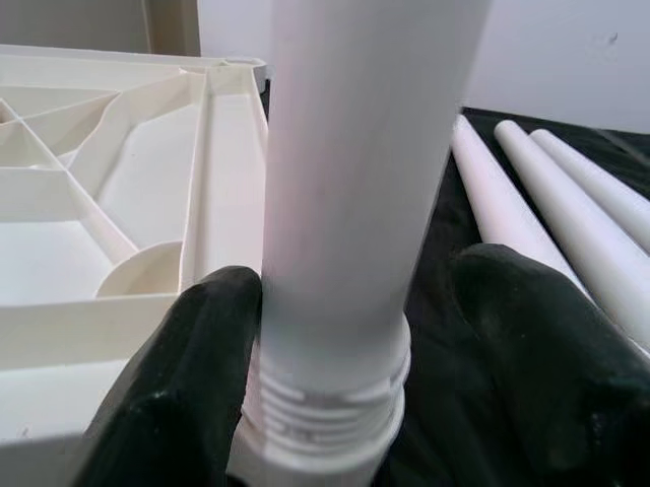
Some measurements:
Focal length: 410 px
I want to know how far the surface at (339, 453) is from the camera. About 0.093 m from the camera.
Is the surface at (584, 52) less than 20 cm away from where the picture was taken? no
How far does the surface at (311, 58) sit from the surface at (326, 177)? I get 0.019 m.
